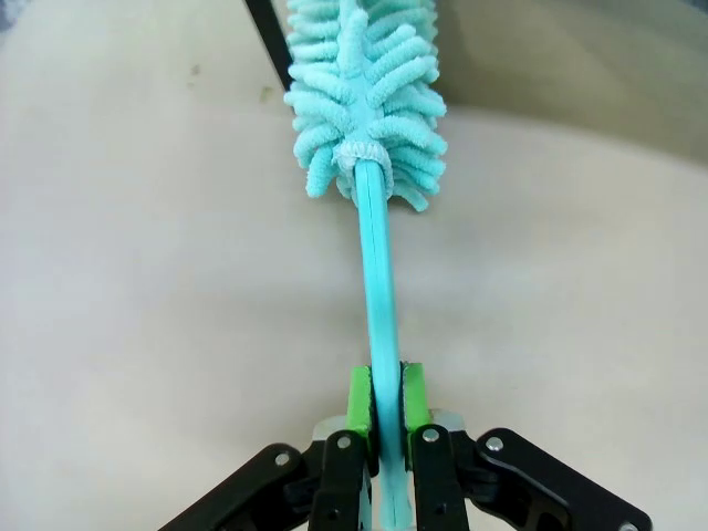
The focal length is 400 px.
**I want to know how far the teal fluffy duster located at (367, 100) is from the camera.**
Approximately 14.6 centimetres.

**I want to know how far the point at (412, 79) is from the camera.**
Approximately 14.5 centimetres.

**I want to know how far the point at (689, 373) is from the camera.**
Approximately 18.8 centimetres.

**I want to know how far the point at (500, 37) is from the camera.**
Approximately 22.5 centimetres.

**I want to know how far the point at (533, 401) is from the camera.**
Approximately 19.5 centimetres.

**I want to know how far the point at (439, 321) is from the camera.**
Approximately 20.4 centimetres.

